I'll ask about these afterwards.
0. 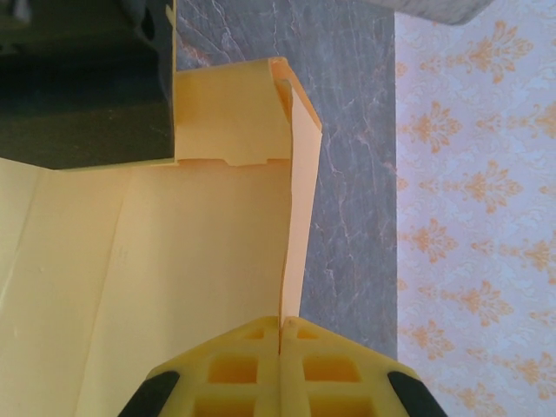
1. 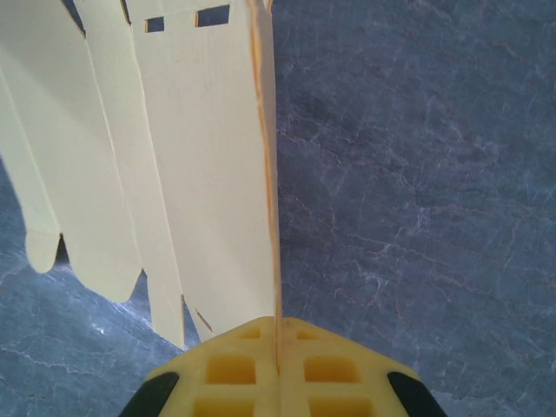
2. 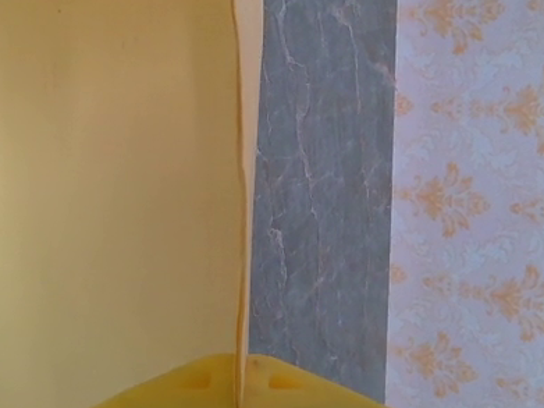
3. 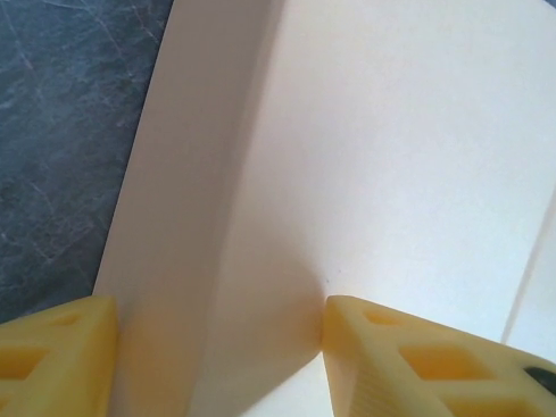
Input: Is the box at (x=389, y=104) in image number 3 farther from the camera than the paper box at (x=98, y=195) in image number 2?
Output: no
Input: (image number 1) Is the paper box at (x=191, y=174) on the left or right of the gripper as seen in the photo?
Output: left
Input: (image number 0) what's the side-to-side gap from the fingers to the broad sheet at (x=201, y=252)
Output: left: 0.037 m
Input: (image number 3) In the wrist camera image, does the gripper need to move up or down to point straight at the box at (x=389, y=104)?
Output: up
